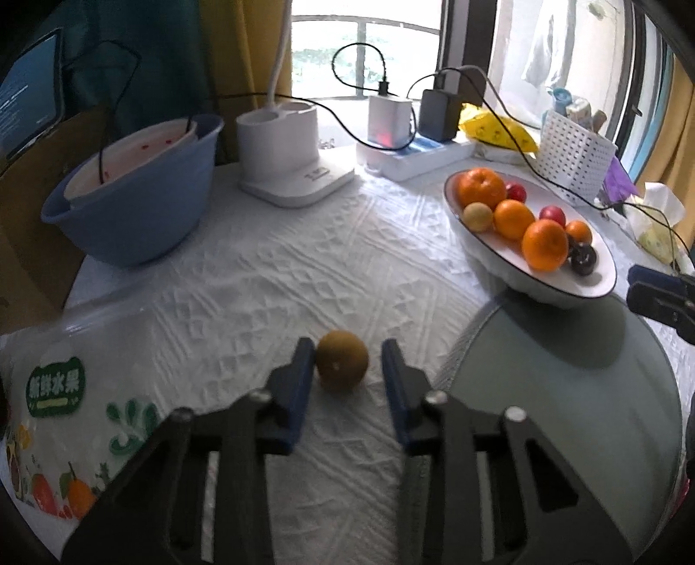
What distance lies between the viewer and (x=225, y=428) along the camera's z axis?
6.3 cm

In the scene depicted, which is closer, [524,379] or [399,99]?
[524,379]

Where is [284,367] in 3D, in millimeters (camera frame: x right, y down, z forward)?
(-24, 33, 97)

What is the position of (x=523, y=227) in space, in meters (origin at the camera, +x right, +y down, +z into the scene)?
(0.140, -0.042, 0.173)

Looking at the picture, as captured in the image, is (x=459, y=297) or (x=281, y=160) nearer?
(x=459, y=297)

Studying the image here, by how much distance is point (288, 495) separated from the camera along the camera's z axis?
0.09 meters

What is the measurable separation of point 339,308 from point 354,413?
62mm

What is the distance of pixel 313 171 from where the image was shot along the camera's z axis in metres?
0.24

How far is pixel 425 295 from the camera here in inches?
6.43

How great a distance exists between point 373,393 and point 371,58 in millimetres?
2142

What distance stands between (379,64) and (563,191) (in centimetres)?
196.8

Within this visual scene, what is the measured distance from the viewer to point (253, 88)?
0.692 feet

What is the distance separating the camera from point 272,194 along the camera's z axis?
217mm

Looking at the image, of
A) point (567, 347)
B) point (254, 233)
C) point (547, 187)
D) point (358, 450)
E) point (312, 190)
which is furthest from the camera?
point (547, 187)

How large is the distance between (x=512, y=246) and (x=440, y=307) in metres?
0.10

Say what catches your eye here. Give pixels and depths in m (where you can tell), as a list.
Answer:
- blue basin (130, 204): 0.115 m
- small brownish-yellow fruit (342, 363): 0.112 m
- printed fruit bag (57, 426)

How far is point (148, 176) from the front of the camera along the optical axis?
0.11 m

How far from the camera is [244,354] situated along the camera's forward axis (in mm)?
131
